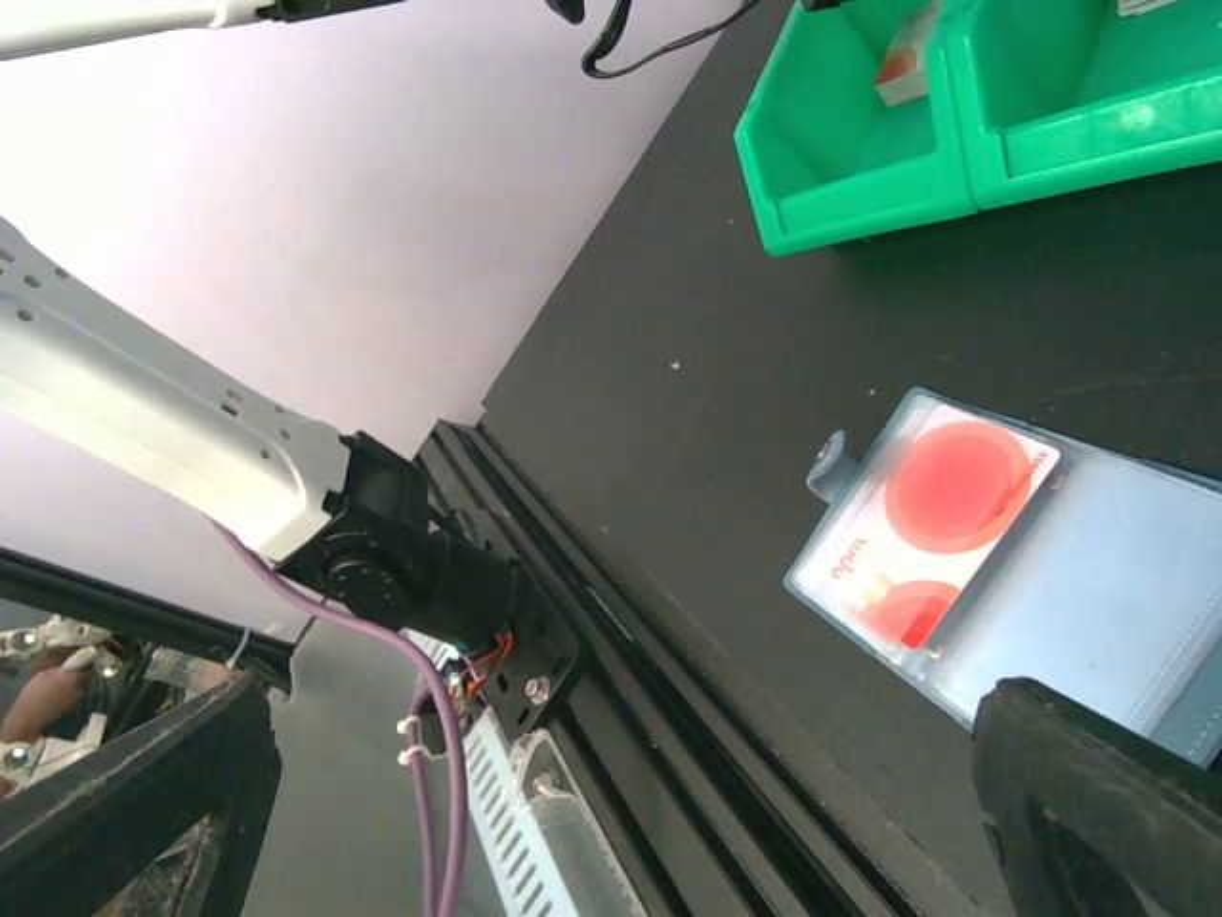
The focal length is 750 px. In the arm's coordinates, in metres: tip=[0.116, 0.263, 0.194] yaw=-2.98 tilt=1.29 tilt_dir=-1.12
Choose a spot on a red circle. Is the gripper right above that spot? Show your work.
Red circle: at (961, 486)
Spot straight below the gripper: below the picture
Gap right in the picture ≈ 0.002 m
Gap up in the picture ≈ 0.136 m
Picture right, in the arm's axes = (cos(yaw), sin(yaw)) = (cos(-2.98), sin(-2.98)) = (-0.987, -0.161)
Picture up, in the arm's axes = (-sin(yaw), cos(yaw)) = (0.161, -0.987)
Move = gap right × picture right + gap up × picture up = 0.002 × (-0.987, -0.161) + 0.136 × (0.161, -0.987) = (0.020, -0.135) m
Goal = tip + move = (0.116, 0.263) + (0.020, -0.135) = (0.136, 0.128) m
Length of the move = √(0.020² + (-0.135)²) = 0.136 m
Lined up (within 0.02 m)? 0.136 ≥ 0.02, so no
